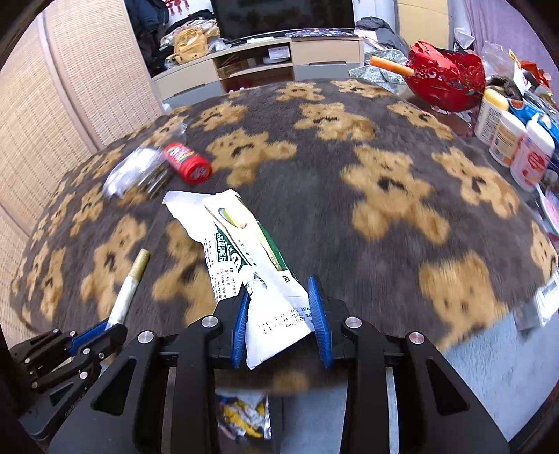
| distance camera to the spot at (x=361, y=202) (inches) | 7 |
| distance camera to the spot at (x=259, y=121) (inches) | 12 |
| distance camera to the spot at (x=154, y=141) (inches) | 14 |
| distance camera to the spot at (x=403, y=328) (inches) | 4 |
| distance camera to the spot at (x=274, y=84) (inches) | 16 |
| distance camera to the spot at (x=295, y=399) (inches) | 4 |
